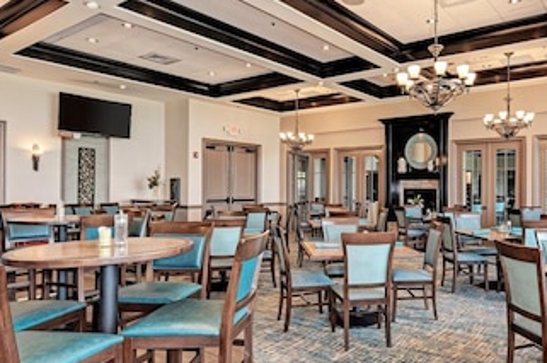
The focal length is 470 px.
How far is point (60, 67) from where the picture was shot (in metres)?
8.57

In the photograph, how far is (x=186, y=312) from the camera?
2.21 meters

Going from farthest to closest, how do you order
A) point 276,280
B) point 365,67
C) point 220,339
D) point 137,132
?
point 137,132 → point 365,67 → point 276,280 → point 220,339

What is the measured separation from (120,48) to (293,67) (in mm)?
2805

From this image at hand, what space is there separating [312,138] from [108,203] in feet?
15.7

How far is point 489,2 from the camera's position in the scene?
528 centimetres

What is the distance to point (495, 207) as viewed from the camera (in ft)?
30.2

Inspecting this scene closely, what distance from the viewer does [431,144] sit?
399 inches

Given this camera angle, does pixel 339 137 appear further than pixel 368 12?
Yes

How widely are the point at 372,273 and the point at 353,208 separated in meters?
8.58

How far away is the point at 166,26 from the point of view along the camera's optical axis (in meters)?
6.28

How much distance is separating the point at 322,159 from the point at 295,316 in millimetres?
8335

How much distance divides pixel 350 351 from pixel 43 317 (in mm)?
2167

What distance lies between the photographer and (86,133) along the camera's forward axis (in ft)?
33.0

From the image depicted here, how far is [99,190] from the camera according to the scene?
10.4 m

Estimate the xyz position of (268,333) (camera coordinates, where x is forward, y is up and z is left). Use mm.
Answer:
(4209, -1349, 4)

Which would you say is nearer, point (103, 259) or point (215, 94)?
point (103, 259)

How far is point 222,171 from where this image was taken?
38.6 ft

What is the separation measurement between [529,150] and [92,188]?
29.2 ft

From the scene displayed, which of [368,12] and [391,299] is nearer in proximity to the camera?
[391,299]

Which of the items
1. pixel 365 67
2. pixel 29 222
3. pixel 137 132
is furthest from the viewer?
pixel 137 132

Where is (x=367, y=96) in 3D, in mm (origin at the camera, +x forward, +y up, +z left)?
(10261, 1919, -2178)

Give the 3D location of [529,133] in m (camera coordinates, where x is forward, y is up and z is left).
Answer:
(8.54, 0.96, -5.15)
